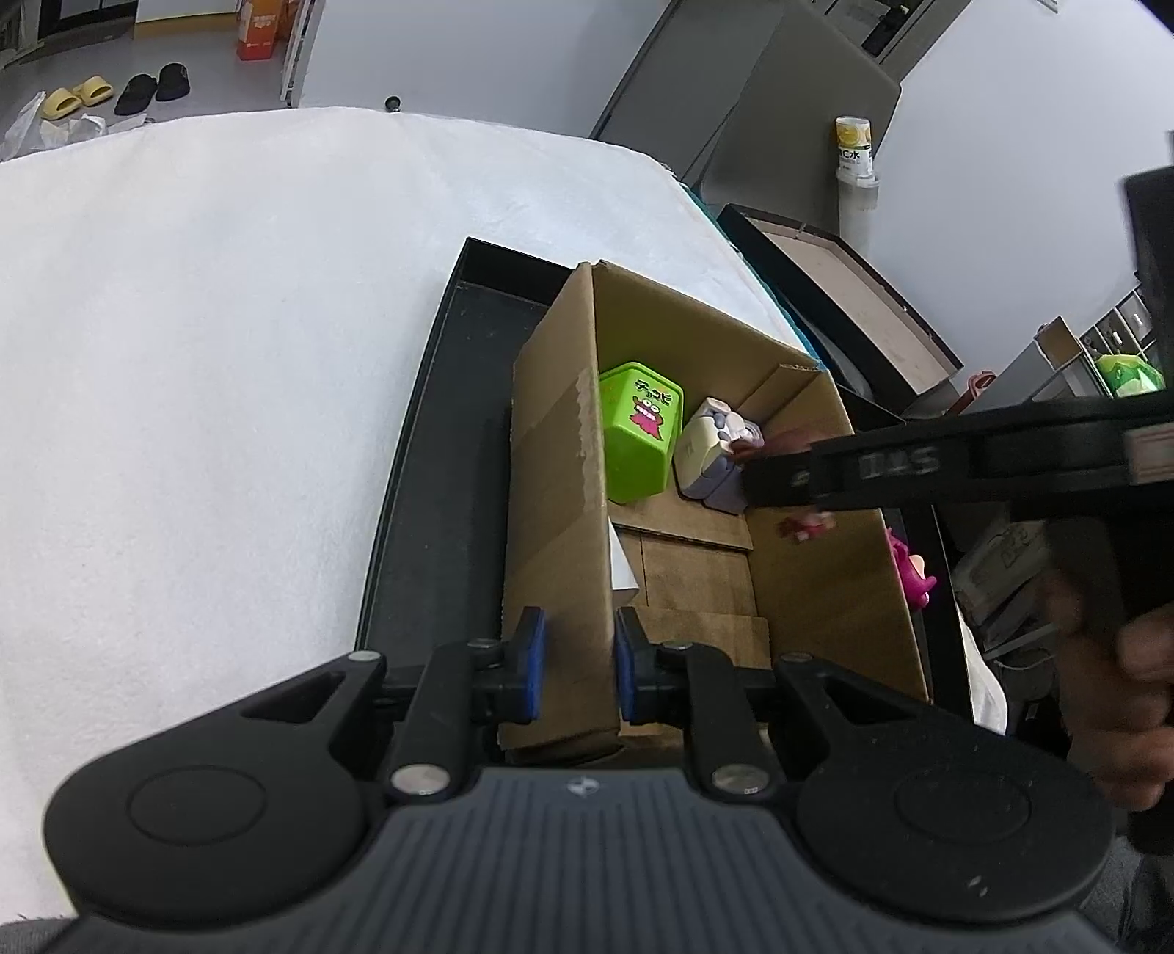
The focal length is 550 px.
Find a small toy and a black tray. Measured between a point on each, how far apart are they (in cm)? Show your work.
Small toy: pixel (642, 402), depth ≈ 26.2 cm
Black tray: pixel (438, 555), depth ≈ 23.9 cm
Gap across the image ≈ 11.8 cm
Depth gap = 26.2 - 23.9 = 2.3 cm
Total distance = √(gap across the image² + depth gap²) = √(11.8² + 2.3²) = 12.0 cm
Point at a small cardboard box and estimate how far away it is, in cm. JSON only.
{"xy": [719, 577], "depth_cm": 29.1}
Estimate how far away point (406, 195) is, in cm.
37.6
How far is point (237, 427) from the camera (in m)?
0.228
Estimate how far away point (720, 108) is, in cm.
72.4
